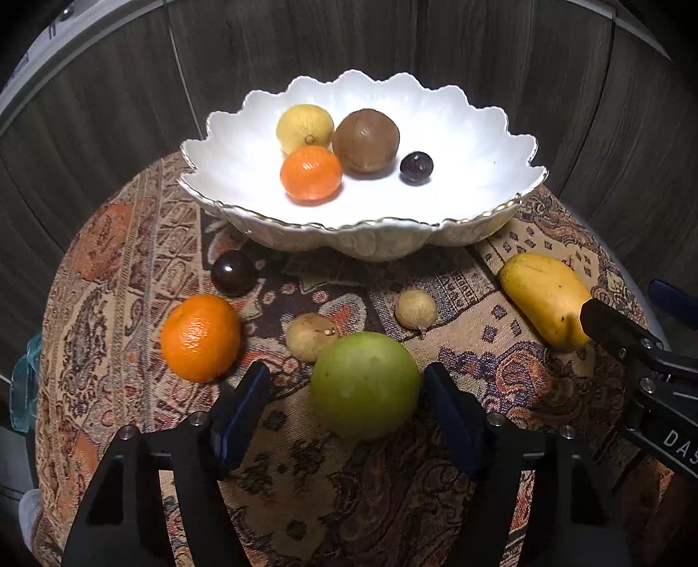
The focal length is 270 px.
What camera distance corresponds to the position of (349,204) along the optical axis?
0.195 metres

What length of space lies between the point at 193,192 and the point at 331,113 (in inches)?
8.34

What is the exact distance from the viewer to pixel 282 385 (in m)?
0.132

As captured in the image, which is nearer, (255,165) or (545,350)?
(545,350)

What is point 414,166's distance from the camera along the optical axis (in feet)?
0.626

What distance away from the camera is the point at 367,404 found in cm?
9.4

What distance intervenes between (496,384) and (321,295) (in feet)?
0.378

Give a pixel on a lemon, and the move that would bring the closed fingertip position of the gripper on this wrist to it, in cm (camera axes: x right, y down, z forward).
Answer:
(304,127), offset (-3.5, -17.7, 6.1)

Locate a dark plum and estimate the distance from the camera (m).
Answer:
(417, 167), 0.191 m

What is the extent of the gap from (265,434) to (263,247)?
12.5 cm

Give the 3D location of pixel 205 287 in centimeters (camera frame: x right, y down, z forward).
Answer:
(-9.7, -0.6, 16.7)

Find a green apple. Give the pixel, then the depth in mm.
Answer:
(366, 383), 95 mm

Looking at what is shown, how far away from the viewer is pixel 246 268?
0.159 m

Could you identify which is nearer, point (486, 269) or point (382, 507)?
point (382, 507)

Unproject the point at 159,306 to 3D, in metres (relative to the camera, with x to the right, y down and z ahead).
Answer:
(-0.135, 0.007, 0.159)

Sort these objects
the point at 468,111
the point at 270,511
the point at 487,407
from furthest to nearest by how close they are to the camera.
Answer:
the point at 468,111 > the point at 487,407 > the point at 270,511

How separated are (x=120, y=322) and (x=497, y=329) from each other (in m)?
0.264

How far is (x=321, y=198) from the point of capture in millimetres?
188

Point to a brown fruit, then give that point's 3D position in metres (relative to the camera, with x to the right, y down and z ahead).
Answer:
(366, 140), at (0.016, -0.120, 0.181)

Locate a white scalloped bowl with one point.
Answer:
[458, 217]

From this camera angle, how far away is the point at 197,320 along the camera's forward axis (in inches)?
4.50

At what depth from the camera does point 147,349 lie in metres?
0.141
